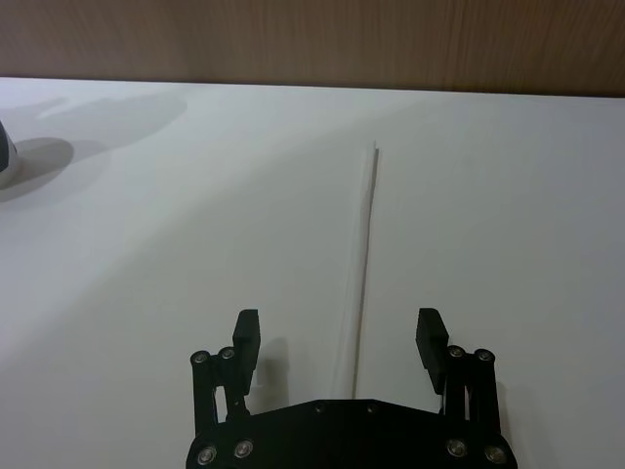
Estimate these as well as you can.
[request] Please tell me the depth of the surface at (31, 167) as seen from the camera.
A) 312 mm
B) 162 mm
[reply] A)
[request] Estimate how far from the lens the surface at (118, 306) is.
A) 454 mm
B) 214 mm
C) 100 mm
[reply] B)
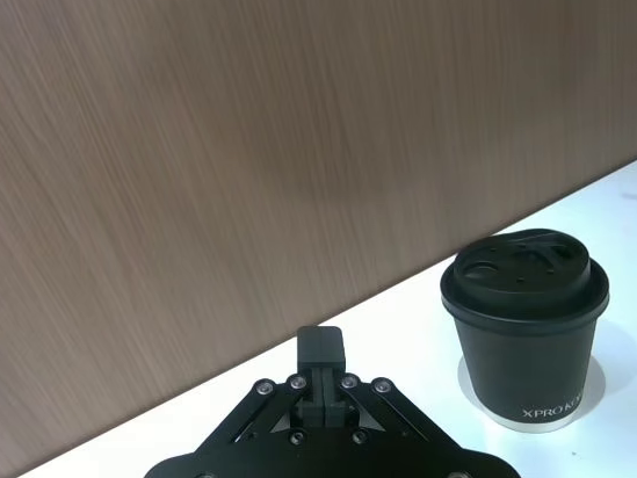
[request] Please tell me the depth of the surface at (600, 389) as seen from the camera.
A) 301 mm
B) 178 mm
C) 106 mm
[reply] A)
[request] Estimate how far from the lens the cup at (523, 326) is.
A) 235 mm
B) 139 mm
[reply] A)
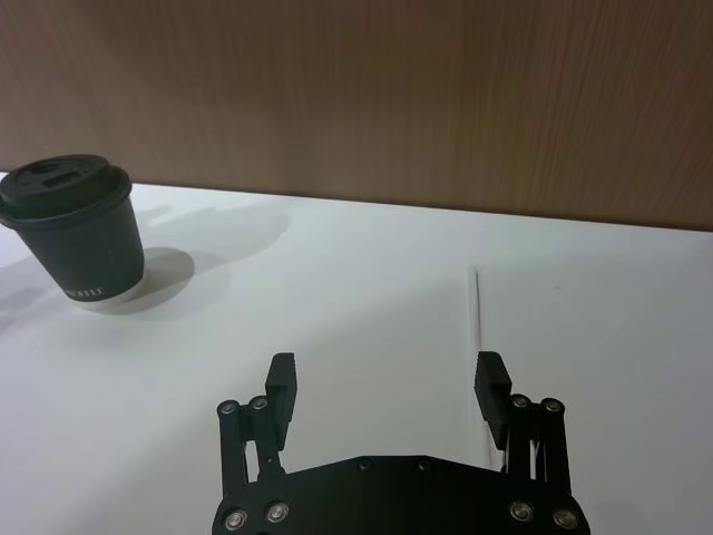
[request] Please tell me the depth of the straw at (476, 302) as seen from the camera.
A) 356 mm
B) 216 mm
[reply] A)
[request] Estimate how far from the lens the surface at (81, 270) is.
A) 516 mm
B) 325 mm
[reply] B)
